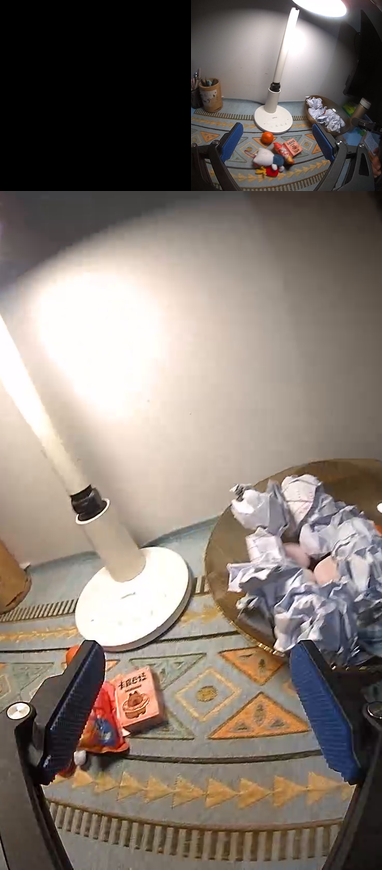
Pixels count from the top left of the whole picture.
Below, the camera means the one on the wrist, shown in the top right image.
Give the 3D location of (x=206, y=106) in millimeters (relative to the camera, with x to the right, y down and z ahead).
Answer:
(-320, 44, 254)

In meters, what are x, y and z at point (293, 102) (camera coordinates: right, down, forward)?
(0.038, 0.035, 0.478)

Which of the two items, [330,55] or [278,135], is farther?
[330,55]

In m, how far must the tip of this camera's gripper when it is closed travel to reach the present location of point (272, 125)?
0.201

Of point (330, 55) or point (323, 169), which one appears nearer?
point (323, 169)

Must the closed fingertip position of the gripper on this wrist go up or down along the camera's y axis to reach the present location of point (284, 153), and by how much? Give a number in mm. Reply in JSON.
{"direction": "down", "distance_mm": 116}

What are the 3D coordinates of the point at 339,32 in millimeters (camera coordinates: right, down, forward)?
(282, -324, 323)

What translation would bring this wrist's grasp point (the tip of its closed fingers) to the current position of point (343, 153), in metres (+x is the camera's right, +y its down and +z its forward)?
(0.064, 0.009, -0.076)

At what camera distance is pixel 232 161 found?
16.5 cm

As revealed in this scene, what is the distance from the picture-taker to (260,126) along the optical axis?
0.294 meters

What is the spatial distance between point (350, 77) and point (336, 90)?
6.18 inches

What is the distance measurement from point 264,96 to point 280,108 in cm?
9.6

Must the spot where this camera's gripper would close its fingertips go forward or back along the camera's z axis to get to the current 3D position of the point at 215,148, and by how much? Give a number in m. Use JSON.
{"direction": "back", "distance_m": 0.080}

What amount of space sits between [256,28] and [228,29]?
0.360ft

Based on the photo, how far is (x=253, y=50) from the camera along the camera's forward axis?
11.63 inches

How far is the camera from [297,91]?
0.453 meters

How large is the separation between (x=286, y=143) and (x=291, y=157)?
0.217 ft

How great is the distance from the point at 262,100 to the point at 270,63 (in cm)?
17.8

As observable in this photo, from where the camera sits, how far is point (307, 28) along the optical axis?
0.295 metres

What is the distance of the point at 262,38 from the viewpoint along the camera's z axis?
11.10 inches

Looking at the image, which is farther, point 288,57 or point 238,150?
point 288,57

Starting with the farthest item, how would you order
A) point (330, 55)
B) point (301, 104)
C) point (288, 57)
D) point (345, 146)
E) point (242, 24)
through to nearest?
point (301, 104), point (330, 55), point (288, 57), point (242, 24), point (345, 146)

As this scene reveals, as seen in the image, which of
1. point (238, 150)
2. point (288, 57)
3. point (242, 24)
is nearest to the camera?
point (238, 150)

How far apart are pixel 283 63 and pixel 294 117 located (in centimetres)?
24.7

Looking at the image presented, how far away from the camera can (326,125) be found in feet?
1.061

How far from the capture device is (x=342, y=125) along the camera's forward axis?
345 mm

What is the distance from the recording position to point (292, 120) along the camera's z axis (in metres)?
0.366
